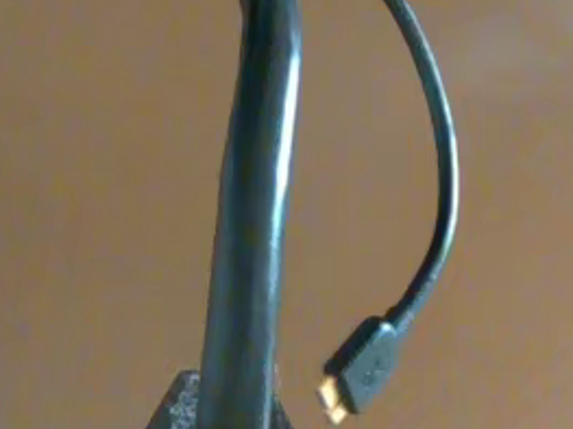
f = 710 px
Relative to the camera, point (469, 393) sits at a depth of 53.1 centimeters.
From the lens, point (556, 395) is about 52.5 centimeters away.
Taking depth into account, point (491, 227) and point (556, 395) are 13.0 centimeters apart.
The distance from the camera to point (491, 227) is 50.6 centimeters.
The distance from the camera to point (103, 286) is 54.9 centimeters.
The camera sees point (197, 332) at a depth of 54.9 centimeters.
The straight-line distance between point (112, 160) and point (103, 286) is 10.0 centimeters.
